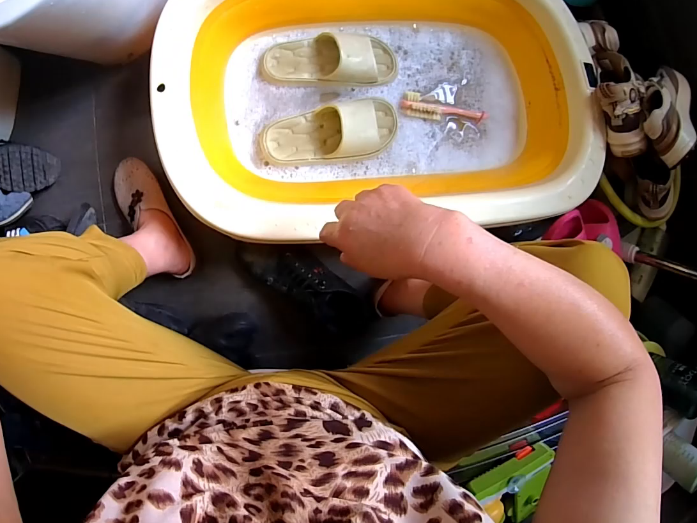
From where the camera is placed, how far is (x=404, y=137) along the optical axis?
705mm

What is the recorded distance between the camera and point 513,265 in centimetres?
28.0

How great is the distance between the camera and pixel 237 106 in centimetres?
65.0

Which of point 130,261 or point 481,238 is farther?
point 130,261

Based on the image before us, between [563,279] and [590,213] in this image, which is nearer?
[563,279]

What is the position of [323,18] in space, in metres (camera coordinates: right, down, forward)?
(-0.025, -0.456, 0.642)

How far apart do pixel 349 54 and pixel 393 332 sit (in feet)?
1.683

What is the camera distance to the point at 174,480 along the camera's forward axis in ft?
0.741

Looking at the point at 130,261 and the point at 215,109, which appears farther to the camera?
the point at 215,109

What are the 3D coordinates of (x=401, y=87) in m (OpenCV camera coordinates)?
(0.113, -0.325, 0.693)

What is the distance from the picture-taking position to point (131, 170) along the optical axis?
0.625 metres

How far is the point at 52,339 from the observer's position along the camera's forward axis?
0.278 m

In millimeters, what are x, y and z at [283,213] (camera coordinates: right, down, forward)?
(-88, -66, 530)

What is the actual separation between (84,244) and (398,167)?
1.770 ft

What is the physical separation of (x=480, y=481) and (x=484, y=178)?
50.2 centimetres

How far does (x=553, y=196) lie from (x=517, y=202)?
77 millimetres

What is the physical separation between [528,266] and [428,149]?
0.483 metres

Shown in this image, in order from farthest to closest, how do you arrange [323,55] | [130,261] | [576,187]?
[323,55], [576,187], [130,261]

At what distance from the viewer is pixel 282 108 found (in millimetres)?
671

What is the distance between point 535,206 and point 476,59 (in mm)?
355

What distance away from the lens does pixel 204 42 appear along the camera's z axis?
21.28 inches

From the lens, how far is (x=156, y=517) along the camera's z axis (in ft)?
0.610

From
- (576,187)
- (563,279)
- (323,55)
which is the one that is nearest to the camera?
(563,279)
